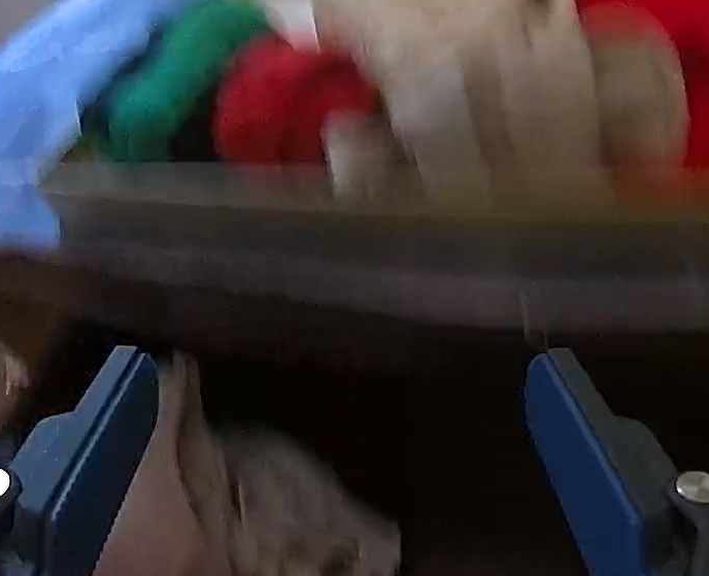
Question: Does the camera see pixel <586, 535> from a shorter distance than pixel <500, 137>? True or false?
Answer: True

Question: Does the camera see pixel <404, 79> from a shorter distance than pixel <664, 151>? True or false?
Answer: False

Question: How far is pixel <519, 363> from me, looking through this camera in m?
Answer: 0.195

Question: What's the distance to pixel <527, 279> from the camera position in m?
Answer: 0.185

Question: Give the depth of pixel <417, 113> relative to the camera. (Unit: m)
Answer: 0.189

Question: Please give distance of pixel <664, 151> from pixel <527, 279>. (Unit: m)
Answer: 0.058

